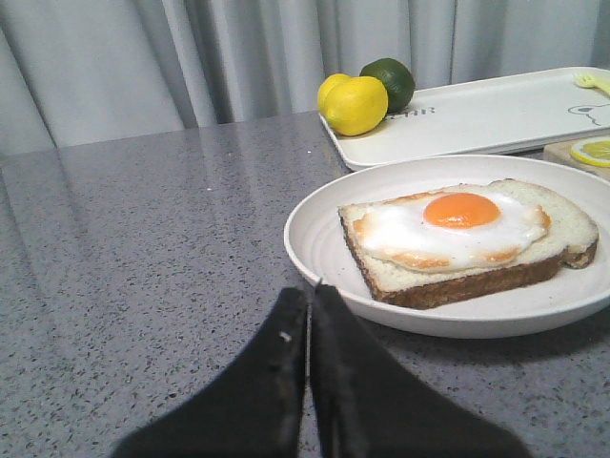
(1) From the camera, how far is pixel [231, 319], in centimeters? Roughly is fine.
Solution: 26 cm
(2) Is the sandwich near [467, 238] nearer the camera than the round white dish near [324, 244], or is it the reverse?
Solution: the sandwich
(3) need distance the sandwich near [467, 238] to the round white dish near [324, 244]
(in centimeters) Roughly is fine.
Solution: 9 cm
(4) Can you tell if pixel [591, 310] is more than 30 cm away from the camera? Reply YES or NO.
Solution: NO
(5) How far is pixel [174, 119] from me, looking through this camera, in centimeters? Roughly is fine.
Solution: 68 cm
